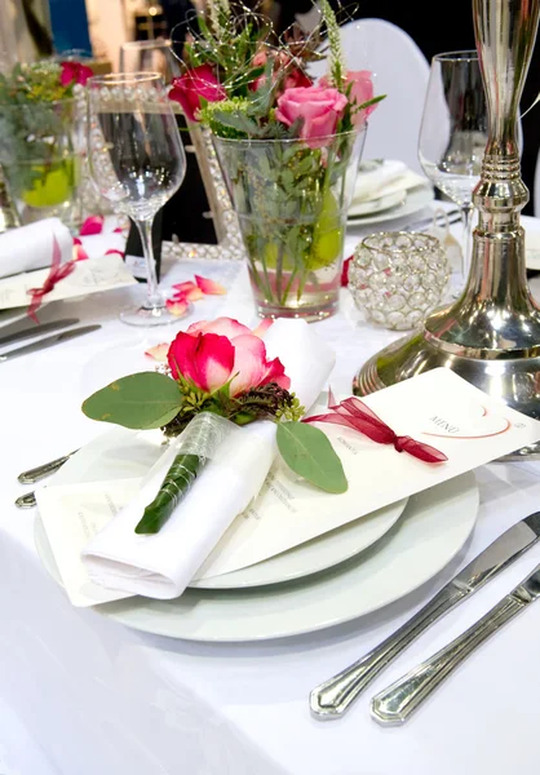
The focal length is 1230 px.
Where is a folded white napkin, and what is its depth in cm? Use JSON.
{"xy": [211, 487], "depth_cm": 72.4}
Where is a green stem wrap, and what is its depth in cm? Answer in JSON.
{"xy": [185, 468], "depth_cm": 72.7}
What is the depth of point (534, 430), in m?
0.77
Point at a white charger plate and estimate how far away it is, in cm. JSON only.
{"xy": [314, 593], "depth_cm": 70.5}
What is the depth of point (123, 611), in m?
0.69
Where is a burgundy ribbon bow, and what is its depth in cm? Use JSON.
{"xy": [373, 428], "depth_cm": 79.5}
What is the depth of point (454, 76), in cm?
112.4
